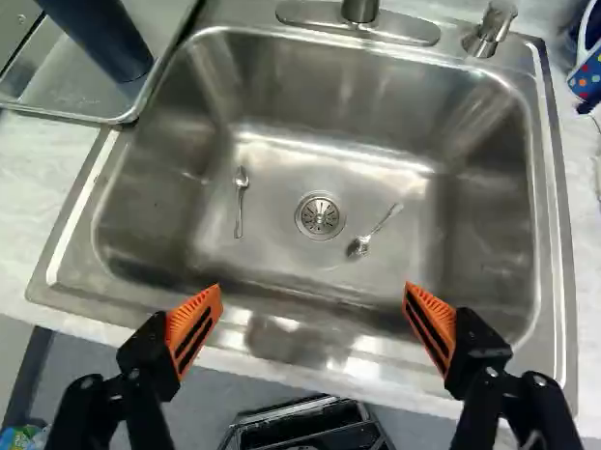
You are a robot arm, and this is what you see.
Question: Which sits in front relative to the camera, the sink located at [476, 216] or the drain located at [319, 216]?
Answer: The sink.

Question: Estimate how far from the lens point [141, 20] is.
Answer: 0.395 m.

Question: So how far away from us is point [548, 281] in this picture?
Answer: 0.249 m.

